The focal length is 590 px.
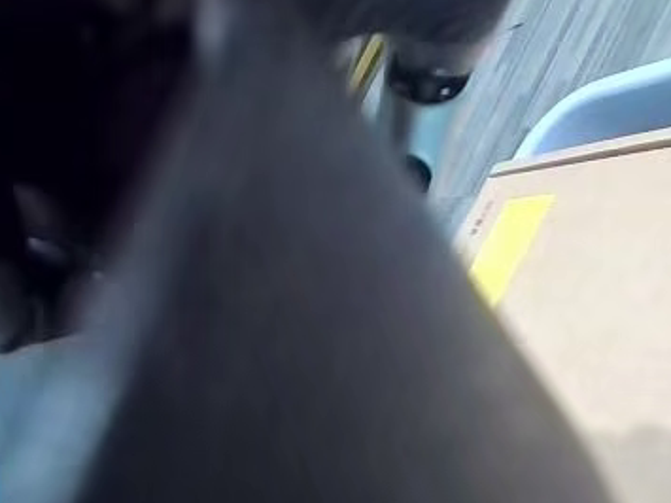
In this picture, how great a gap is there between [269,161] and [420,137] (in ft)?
0.13

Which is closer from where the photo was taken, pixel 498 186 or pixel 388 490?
pixel 388 490

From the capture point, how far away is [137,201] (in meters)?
0.07

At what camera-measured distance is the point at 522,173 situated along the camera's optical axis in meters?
0.31

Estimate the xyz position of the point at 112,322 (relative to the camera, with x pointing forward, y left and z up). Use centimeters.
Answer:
(7.2, 2.8, -0.9)

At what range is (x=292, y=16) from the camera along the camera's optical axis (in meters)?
0.07

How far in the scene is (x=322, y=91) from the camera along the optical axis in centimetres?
8.1

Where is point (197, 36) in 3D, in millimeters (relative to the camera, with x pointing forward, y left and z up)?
(65, 15, 22)

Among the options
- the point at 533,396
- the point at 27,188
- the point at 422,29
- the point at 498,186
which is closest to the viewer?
the point at 27,188

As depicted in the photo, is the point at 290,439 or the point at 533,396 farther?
the point at 533,396

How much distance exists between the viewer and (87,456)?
0.218 ft

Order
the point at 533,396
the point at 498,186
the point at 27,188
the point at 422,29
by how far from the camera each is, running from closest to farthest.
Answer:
the point at 27,188
the point at 422,29
the point at 533,396
the point at 498,186

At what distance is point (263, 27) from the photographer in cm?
6.9

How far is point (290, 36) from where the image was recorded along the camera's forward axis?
0.07 m

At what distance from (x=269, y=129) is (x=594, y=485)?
110 millimetres

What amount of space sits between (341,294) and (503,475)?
0.04m

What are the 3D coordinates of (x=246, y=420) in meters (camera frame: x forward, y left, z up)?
(0.070, 0.011, -0.020)

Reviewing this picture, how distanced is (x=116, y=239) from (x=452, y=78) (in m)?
0.06

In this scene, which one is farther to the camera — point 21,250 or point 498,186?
point 498,186

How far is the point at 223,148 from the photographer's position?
0.07m

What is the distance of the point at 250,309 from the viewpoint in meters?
0.07

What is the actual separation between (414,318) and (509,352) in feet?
0.10
